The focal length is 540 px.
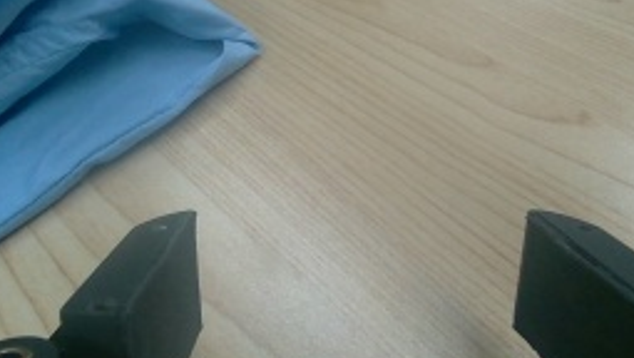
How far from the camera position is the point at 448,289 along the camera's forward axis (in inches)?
4.93

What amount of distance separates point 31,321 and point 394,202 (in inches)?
3.62

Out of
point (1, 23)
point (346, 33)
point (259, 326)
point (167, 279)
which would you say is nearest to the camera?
point (167, 279)

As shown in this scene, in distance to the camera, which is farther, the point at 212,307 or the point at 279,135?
the point at 279,135

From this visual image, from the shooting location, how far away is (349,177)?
0.15 m

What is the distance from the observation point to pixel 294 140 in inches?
6.09

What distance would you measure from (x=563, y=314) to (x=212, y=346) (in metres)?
0.07

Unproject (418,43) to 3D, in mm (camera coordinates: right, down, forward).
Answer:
(33, -44, 179)

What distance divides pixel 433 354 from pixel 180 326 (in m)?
0.06

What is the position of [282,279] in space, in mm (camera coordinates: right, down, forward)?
(-8, 24, 128)

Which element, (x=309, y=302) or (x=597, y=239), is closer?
(x=597, y=239)

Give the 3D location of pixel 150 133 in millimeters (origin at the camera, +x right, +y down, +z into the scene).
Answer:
(-47, -13, 153)

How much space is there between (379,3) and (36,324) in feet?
0.48

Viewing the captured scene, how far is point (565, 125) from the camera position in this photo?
0.16 m

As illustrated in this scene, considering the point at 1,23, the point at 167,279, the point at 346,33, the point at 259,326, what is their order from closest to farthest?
the point at 167,279 → the point at 259,326 → the point at 1,23 → the point at 346,33

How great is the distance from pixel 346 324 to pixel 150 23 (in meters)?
0.12

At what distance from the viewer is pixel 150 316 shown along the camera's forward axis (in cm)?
7.2

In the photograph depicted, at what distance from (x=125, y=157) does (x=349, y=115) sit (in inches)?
2.56

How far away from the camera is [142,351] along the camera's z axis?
6.9 cm

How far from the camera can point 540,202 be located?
0.459ft

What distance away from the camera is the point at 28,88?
15.4cm

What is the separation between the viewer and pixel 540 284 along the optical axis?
0.09 m

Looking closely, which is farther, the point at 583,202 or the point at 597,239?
the point at 583,202
